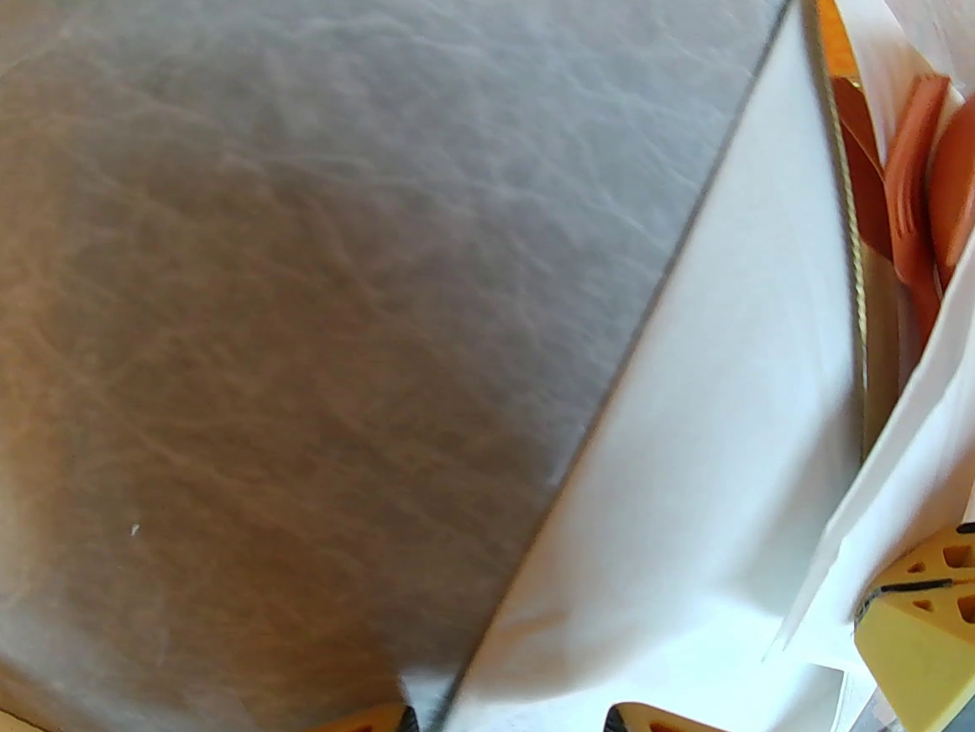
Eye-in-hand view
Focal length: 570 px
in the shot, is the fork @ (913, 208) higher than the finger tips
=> yes
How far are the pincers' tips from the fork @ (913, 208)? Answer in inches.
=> 5.2 inches
